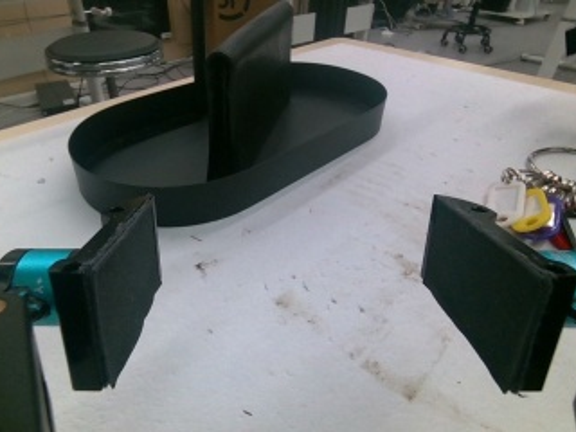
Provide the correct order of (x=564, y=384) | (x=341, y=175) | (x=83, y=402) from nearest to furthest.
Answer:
(x=83, y=402)
(x=564, y=384)
(x=341, y=175)

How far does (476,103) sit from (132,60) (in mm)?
879

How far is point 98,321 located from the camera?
6.7 cm

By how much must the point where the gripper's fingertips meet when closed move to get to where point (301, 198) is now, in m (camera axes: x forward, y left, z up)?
(0.160, -0.008, 0.019)

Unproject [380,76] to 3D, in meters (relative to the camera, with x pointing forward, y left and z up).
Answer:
(0.505, -0.117, 0.177)

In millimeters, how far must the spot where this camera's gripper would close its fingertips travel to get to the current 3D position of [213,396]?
84

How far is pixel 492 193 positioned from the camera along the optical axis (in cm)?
27.9

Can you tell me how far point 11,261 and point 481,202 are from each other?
280 mm

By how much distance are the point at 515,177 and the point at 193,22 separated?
0.280 metres

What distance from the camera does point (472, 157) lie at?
335mm

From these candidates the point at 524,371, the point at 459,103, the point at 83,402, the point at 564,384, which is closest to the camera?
the point at 524,371

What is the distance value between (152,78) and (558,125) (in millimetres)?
2368

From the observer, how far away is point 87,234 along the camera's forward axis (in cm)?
23.0

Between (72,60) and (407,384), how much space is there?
1080 millimetres

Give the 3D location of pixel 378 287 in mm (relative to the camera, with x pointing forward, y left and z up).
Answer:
(211, -48, -38)

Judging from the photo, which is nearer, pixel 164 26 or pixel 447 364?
pixel 447 364

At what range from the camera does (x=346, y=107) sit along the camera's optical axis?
0.410 metres

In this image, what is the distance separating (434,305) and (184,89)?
11.11 inches

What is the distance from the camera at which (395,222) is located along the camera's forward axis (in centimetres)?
25.8

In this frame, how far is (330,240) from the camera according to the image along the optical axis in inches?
9.44

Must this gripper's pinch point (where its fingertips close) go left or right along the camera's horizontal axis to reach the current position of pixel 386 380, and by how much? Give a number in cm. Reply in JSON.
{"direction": "right", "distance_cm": 4.0}

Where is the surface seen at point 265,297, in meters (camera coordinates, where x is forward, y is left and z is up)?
(0.200, 0.012, -0.042)

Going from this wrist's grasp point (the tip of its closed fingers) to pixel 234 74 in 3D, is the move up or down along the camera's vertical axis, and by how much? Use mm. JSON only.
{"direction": "up", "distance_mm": 90}

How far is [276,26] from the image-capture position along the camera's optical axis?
31.4cm

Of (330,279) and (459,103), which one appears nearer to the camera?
(330,279)

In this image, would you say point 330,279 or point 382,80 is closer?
point 330,279

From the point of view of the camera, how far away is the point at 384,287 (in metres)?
0.211
